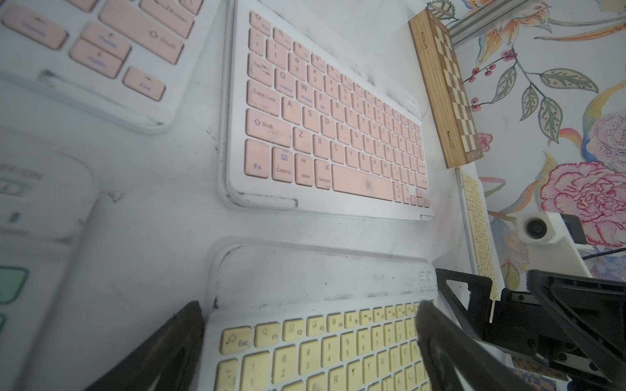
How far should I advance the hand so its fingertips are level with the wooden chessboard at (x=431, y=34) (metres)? around 0.350 metres
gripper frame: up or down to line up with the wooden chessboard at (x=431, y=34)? up
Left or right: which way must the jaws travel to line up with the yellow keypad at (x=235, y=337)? left
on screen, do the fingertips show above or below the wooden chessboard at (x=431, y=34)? below
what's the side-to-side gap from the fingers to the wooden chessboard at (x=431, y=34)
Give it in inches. right: 7.5 inches
